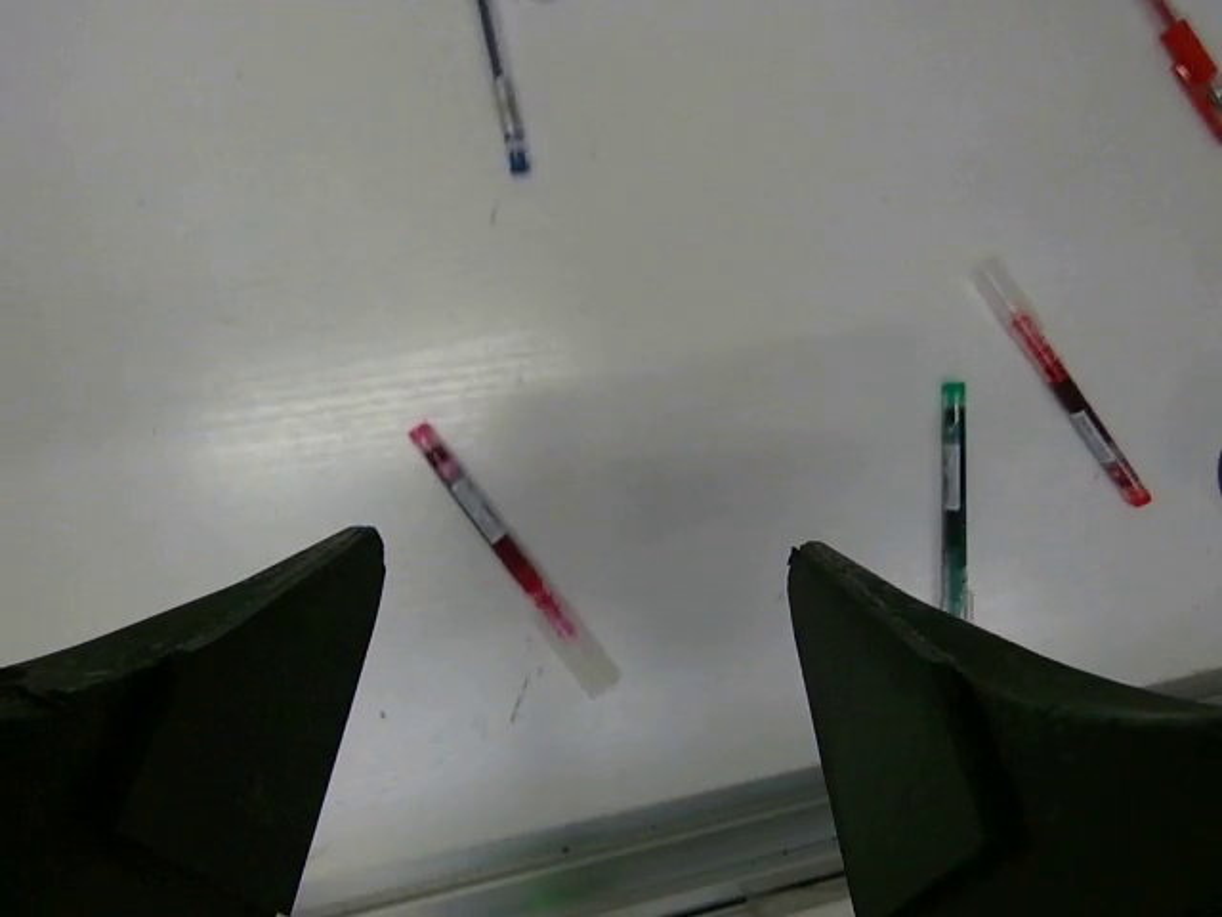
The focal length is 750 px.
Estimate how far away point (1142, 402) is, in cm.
35.8
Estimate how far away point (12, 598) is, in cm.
30.4
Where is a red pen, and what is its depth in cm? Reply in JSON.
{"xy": [569, 639], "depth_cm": 33.2}
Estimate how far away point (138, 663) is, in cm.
7.9
